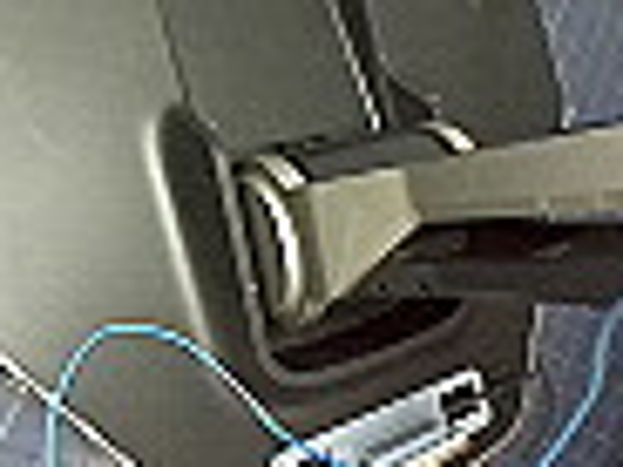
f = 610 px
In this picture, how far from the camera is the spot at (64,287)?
about 0.396 m
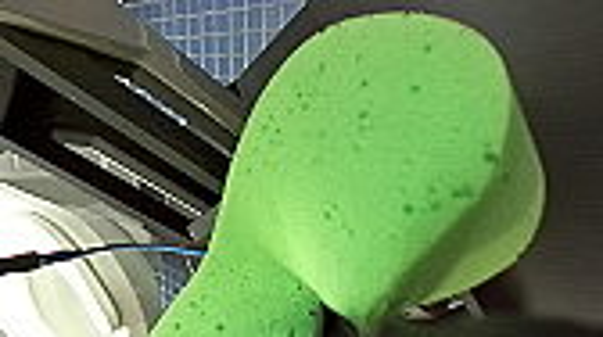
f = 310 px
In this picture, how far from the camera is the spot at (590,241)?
about 0.233 m
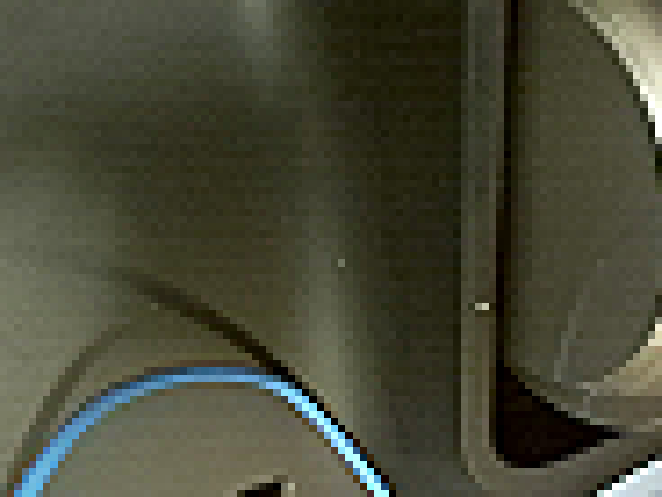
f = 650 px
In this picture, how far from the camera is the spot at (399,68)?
about 0.149 m
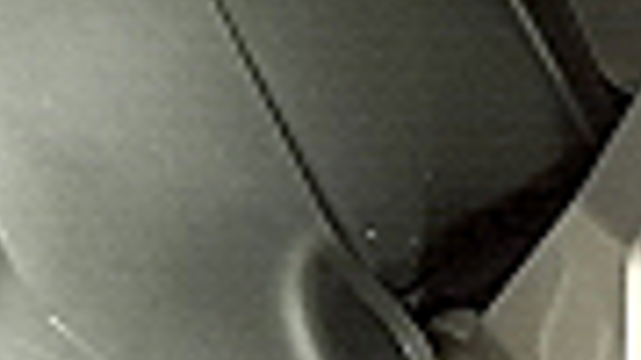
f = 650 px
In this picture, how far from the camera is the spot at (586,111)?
about 0.405 m
